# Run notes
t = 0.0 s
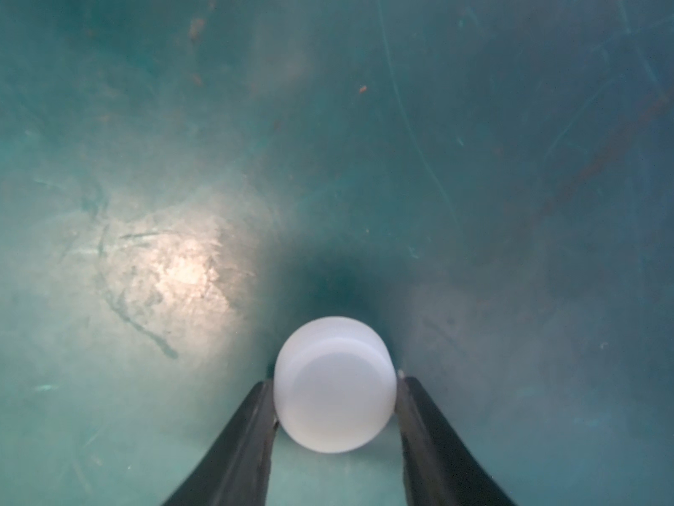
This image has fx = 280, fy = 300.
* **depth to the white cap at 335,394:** 89 millimetres
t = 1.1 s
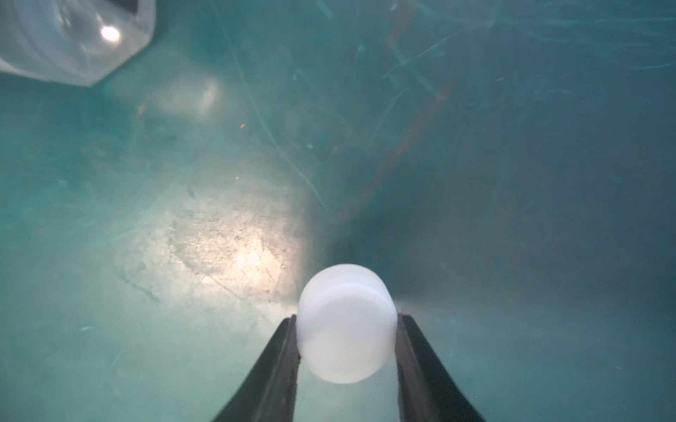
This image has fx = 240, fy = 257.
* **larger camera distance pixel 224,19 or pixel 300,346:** Pixel 224,19
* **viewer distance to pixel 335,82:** 120 millimetres
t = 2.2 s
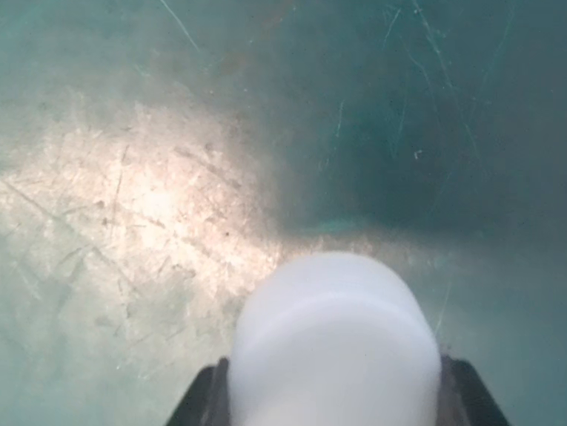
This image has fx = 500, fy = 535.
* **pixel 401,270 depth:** 159 millimetres
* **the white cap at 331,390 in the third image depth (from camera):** 93 millimetres
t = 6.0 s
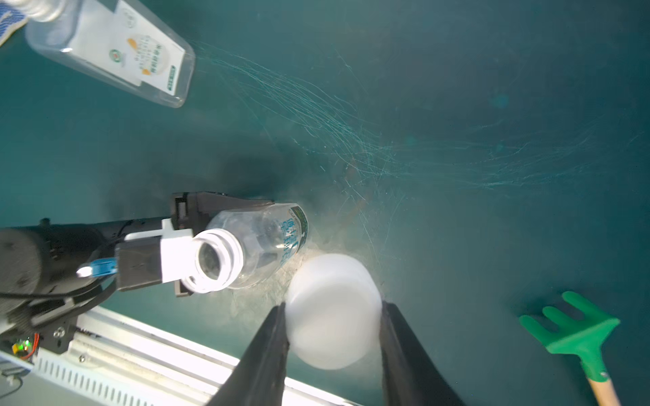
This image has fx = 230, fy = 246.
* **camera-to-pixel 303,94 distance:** 317 millimetres
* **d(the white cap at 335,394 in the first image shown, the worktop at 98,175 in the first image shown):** 94 millimetres
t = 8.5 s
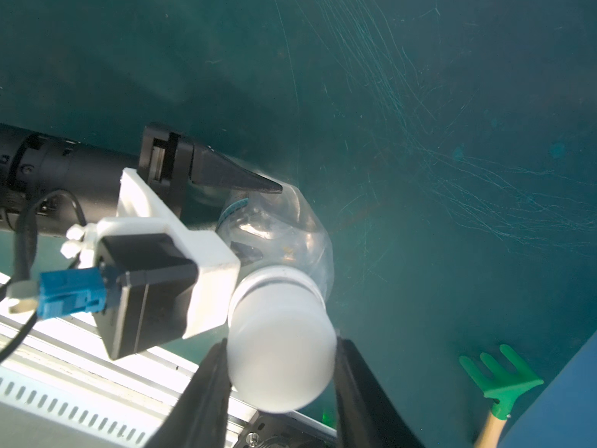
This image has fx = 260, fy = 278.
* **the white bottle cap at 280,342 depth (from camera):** 88 millimetres
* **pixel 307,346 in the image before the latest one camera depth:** 89 millimetres
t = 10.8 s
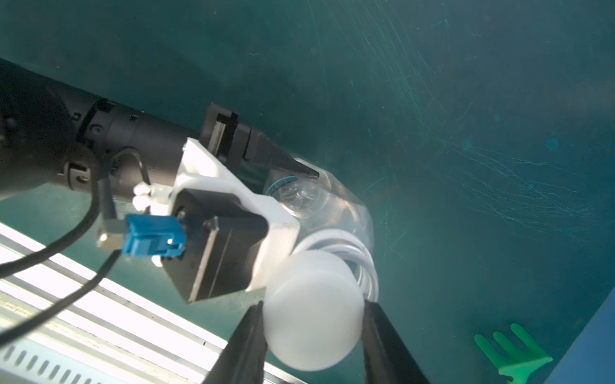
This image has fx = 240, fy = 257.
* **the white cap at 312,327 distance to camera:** 90 millimetres
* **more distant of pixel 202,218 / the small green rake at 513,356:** The small green rake at 513,356
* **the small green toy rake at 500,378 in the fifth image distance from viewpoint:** 340 millimetres
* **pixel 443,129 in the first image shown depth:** 90 millimetres
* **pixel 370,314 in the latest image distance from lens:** 88 millimetres
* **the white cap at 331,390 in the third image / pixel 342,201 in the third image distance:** 69 millimetres
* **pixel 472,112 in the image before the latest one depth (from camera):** 274 millimetres
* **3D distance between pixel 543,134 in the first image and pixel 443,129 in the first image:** 35 millimetres
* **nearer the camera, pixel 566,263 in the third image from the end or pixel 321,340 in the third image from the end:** Pixel 321,340 in the third image from the end
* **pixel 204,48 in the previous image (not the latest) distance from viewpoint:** 204 millimetres
